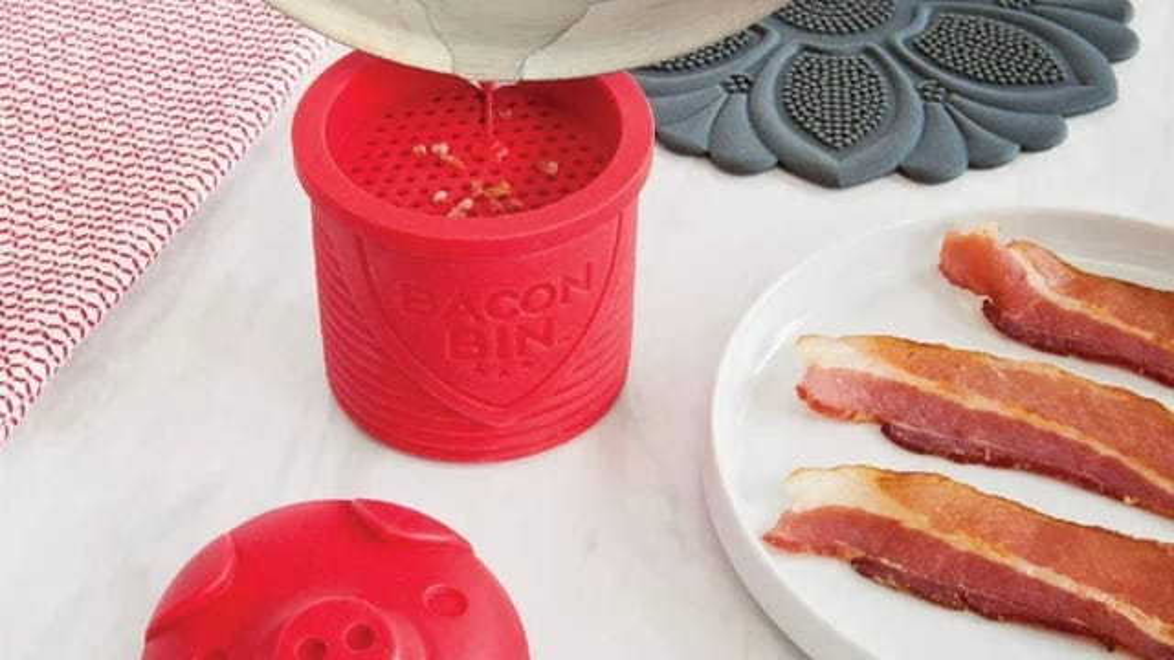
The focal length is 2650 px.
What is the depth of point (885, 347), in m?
0.747
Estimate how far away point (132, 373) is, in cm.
76.1
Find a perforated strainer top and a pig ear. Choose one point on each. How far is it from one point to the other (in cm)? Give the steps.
Perforated strainer top: at (466, 158), depth ≈ 73.9 cm
Pig ear: at (404, 525), depth ≈ 65.8 cm
Gap in the image plane ≈ 9.7 cm
Depth gap = 73.9 − 65.8 = 8.1 cm
Total distance = √(gap in the image plane² + depth gap²) = √(9.7² + 8.1²) = 12.6 cm
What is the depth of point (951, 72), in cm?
87.5
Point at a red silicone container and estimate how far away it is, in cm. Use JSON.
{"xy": [474, 252], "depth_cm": 68.1}
